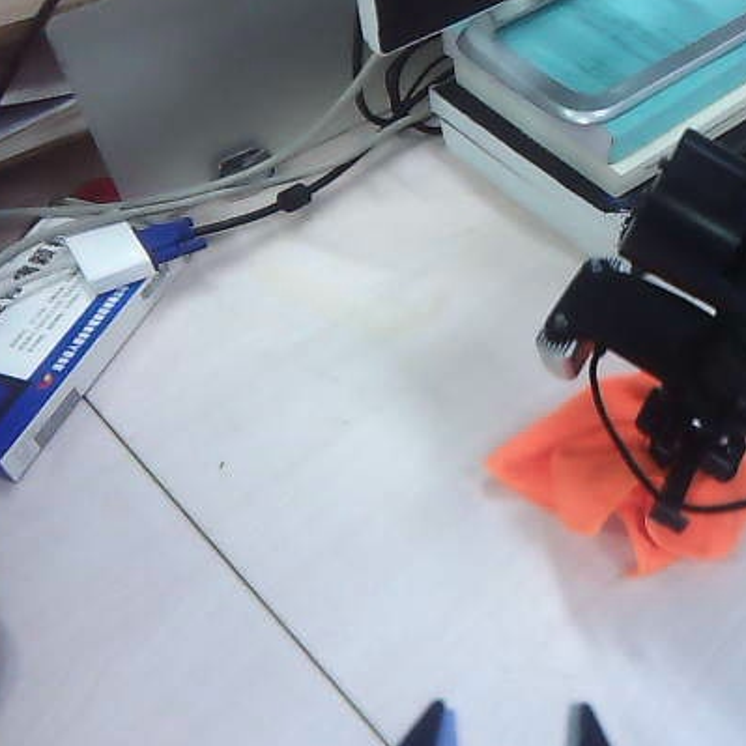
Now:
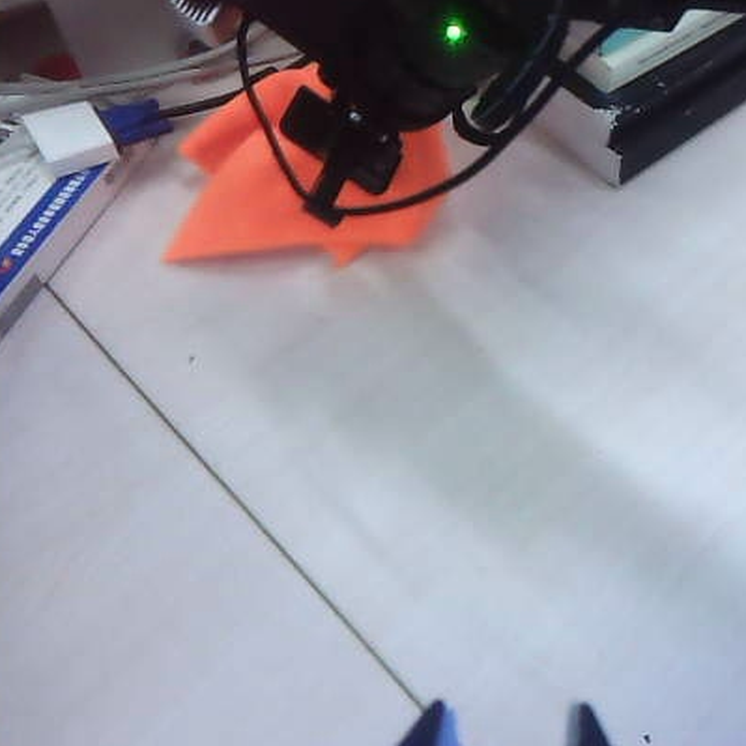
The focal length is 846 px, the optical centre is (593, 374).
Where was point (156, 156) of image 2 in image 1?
[189, 271]
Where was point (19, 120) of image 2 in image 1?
[62, 241]
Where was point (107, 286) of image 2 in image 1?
[142, 397]
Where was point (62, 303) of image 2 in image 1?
[99, 415]
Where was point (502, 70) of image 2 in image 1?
moved
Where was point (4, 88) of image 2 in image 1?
[49, 212]
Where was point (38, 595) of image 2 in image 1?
[72, 704]
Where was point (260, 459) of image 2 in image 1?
[287, 561]
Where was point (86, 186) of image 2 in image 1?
[124, 302]
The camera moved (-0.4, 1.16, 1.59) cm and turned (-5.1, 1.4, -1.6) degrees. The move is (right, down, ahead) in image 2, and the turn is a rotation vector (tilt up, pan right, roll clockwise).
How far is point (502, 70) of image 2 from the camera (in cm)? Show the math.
In image 1: it moved, so can't triangulate
Depth ≈ 35.5 cm
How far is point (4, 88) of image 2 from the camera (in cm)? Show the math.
In image 1: (49, 212)
Lens distortion: small
Corrected for the turn = (49, 212) rotated by (5.1, -1.4, 1.6) degrees = (13, 113)
Parallax in y = 113 - 88 = 25 px
Pixels from centre = 113 - 374 = -261 px
Depth = (focal length · move down - pixels from centre · move ahead) / parallax = (846 · 1.16 - (-261) · 1.59) / 25 = (981.36 - (-414.99)) / 25 = 1396.35 / 25 = 55.9 cm
